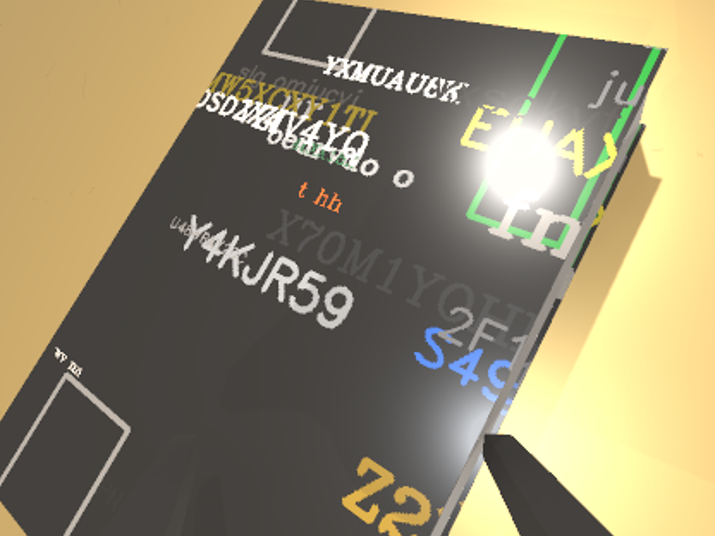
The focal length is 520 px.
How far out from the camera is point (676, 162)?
0.16 metres

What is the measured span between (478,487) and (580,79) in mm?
108

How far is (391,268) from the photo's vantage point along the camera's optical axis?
0.448 ft

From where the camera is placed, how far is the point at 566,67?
141mm

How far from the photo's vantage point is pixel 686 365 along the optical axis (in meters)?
0.14

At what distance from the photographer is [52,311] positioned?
0.21 metres

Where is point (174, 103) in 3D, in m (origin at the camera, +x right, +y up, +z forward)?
(-0.086, 0.077, 0.234)

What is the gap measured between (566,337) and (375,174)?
0.07m

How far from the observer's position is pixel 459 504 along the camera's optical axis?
0.14 metres

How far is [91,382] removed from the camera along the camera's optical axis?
6.06 inches

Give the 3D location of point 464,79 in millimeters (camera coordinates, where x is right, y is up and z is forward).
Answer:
(29, 53, 149)

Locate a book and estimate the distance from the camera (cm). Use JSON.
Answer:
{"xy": [323, 316], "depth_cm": 13.8}

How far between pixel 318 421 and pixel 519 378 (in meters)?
0.06

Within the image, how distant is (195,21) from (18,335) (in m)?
0.17

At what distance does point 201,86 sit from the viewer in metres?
0.23
